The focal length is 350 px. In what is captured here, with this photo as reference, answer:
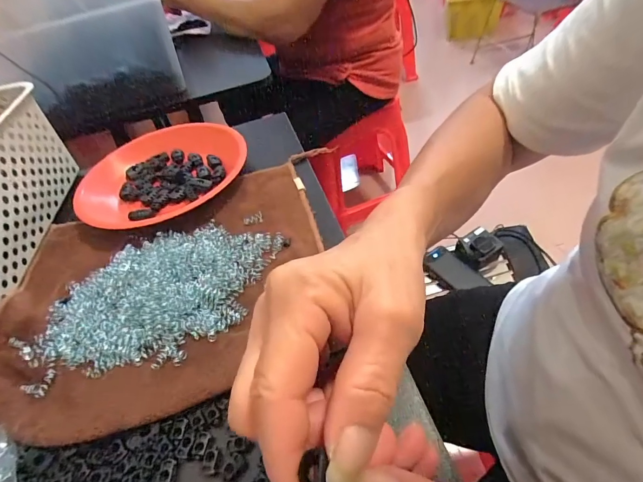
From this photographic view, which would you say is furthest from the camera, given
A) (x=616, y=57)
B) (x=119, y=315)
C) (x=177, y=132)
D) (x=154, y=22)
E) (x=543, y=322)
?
(x=154, y=22)

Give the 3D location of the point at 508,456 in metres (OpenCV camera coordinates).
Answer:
(0.163, 0.188, 0.304)

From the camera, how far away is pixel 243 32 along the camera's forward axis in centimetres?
77.1

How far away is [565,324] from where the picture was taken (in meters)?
0.292

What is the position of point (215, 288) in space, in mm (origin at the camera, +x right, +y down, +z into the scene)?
(-88, 39, 291)

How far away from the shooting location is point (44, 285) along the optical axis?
1.107ft

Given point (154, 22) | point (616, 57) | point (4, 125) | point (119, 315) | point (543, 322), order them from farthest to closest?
point (154, 22), point (4, 125), point (543, 322), point (119, 315), point (616, 57)

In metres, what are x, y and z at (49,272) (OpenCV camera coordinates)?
(-0.271, 0.031, 0.348)

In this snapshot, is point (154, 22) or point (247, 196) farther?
point (154, 22)

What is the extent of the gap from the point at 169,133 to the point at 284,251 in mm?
265

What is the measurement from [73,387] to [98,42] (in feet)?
1.712

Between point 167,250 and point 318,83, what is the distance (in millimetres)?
667

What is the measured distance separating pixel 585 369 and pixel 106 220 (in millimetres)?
444

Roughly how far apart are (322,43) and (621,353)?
81.6 centimetres

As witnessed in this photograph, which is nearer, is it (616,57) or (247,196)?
(616,57)

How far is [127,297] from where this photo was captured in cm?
28.7

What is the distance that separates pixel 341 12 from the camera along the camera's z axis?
2.525ft

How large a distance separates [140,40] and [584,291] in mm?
664

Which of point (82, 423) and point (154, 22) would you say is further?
point (154, 22)

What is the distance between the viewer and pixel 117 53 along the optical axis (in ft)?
1.814

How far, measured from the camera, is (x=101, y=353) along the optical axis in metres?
0.259

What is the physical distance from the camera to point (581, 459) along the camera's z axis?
0.252m

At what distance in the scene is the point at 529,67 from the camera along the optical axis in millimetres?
268
